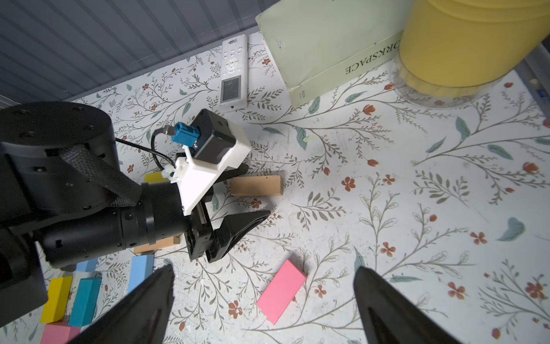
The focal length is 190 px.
true width of the pink block at (282, 290): 1.1 in
camera range to the white remote at (233, 74): 13.9 in
the pink block at (282, 290) depth (from camera): 8.8 in
